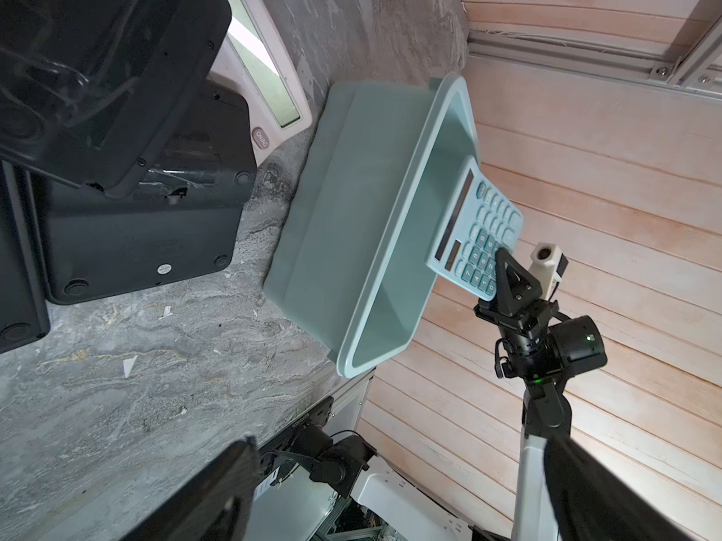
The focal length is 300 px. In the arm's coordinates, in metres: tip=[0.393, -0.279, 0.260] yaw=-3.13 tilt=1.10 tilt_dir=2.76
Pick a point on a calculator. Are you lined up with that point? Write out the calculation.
Calculator: pixel (481, 229)
Going straight down, the gripper lands at: (60, 232)
Error right in the picture ≈ 0.234 m
Error up in the picture ≈ -0.096 m
Picture right, in the arm's axes = (cos(yaw), sin(yaw)) = (cos(-3.13), sin(-3.13)) = (-1.000, -0.012)
Picture up, in the arm's axes = (-sin(yaw), cos(yaw)) = (0.012, -1.000)
Move = error right * picture right + error up * picture up = 0.234 * (-1.000, -0.012) + (-0.096) * (0.012, -1.000) = (-0.235, 0.093) m
Target = tip + move = (0.393, -0.279) + (-0.235, 0.093) = (0.158, -0.186) m
Distance to move = sqrt((-0.235)^2 + 0.093^2) = 0.253 m
Lined up (within 0.02 m)? 0.253 >= 0.02, so no
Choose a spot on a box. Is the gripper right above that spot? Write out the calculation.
Box: pixel (350, 210)
Going straight down, the gripper lands at: (60, 232)
Error right in the picture ≈ 0.164 m
Error up in the picture ≈ -0.068 m, after correcting for the viewing angle (in raw pixels, the point is above the landing spot)
Picture right, in the arm's axes = (cos(yaw), sin(yaw)) = (cos(-3.13), sin(-3.13)) = (-1.000, -0.012)
Picture up, in the arm's axes = (-sin(yaw), cos(yaw)) = (0.012, -1.000)
Move = error right * picture right + error up * picture up = 0.164 * (-1.000, -0.012) + (-0.068) * (0.012, -1.000) = (-0.165, 0.066) m
Target = tip + move = (0.393, -0.279) + (-0.165, 0.066) = (0.228, -0.213) m
Distance to move = sqrt((-0.165)^2 + 0.066^2) = 0.178 m
Lined up (within 0.02 m)? 0.178 >= 0.02, so no
